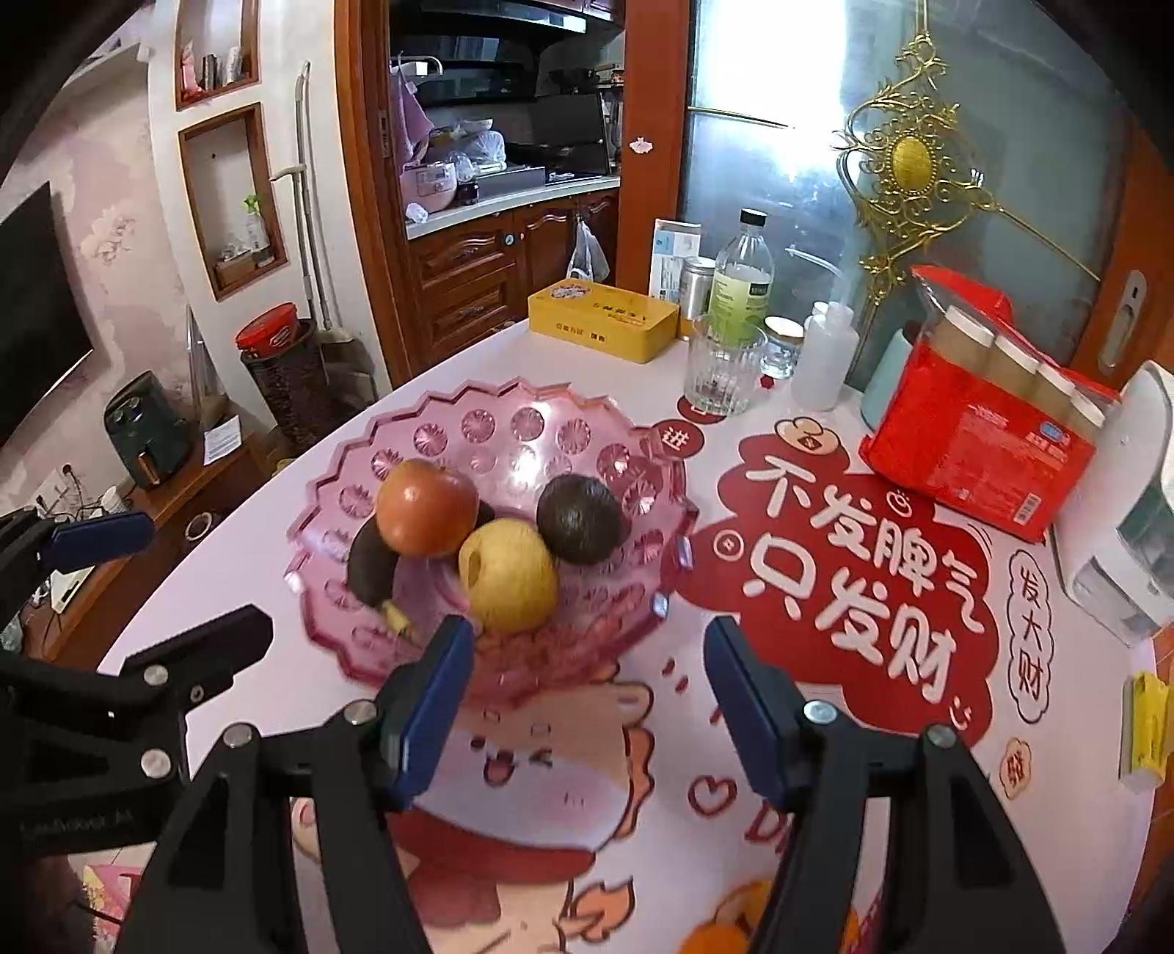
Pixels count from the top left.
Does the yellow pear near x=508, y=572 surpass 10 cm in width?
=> no
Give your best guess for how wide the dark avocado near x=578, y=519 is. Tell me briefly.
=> That'd be about 5.7 cm.
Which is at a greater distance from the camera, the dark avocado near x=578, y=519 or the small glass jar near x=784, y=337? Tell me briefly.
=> The farther one is the small glass jar.
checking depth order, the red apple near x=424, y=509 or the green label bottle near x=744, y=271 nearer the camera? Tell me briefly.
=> The red apple is the nearer one.
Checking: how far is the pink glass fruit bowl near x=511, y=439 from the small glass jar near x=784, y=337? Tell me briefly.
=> About 35.0 cm.
